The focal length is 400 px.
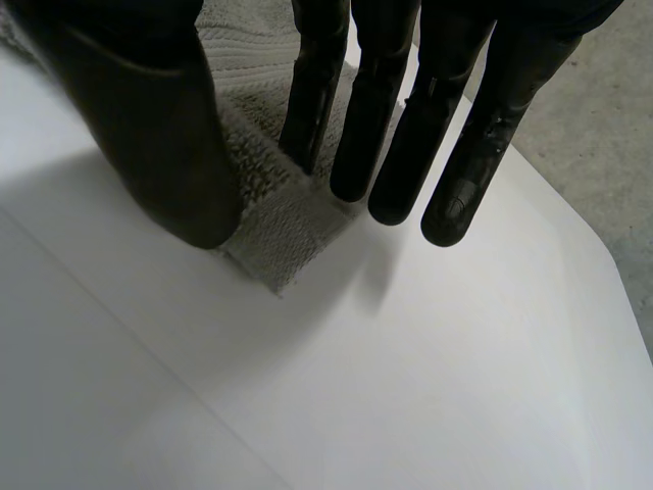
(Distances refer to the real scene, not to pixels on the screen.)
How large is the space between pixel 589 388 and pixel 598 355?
0.051 metres

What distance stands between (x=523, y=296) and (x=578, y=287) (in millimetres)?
131

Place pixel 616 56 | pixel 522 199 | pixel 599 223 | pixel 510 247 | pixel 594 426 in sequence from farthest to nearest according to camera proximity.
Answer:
1. pixel 599 223
2. pixel 616 56
3. pixel 522 199
4. pixel 510 247
5. pixel 594 426

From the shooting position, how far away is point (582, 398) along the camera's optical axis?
0.215 meters

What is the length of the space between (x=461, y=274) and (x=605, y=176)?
448 mm

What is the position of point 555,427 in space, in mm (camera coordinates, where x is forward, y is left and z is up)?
(182, -106, -85)

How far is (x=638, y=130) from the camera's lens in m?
0.478

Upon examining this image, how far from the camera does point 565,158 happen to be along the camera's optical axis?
523mm

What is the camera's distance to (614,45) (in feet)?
1.484

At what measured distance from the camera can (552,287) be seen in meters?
0.279

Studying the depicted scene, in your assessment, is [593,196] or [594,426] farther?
[593,196]

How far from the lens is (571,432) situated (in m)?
0.189

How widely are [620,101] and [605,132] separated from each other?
0.037 meters

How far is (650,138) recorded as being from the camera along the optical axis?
47.7cm

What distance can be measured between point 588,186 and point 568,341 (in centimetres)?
37.1

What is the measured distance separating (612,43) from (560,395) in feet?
1.465

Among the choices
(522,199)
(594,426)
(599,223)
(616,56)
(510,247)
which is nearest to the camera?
(594,426)

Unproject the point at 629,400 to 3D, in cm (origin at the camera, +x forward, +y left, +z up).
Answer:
(26.4, -20.3, -10.5)

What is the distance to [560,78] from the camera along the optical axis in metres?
0.487

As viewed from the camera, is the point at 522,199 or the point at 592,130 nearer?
the point at 522,199

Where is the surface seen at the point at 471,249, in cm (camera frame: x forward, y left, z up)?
(22.0, -8.2, -0.4)

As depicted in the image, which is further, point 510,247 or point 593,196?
point 593,196

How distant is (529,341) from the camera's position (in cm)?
20.6
